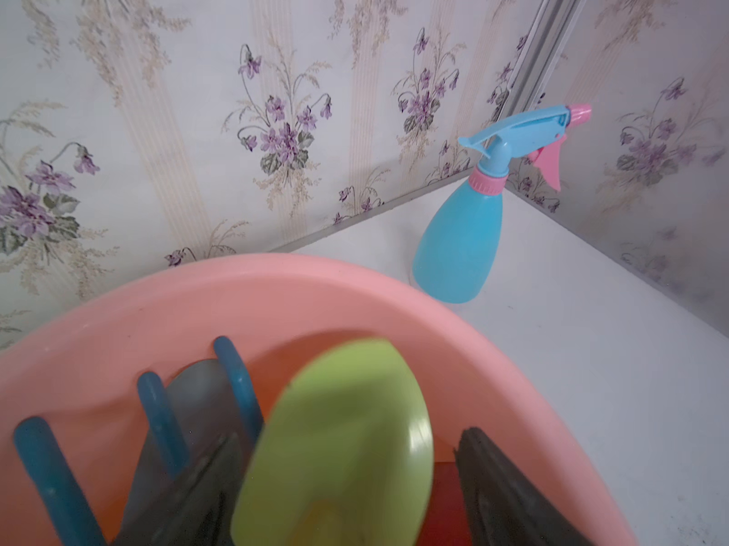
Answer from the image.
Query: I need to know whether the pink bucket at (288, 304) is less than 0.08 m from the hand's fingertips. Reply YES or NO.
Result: YES.
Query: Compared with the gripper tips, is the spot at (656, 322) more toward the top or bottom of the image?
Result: Top.
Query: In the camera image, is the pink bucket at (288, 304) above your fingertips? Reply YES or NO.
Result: YES.
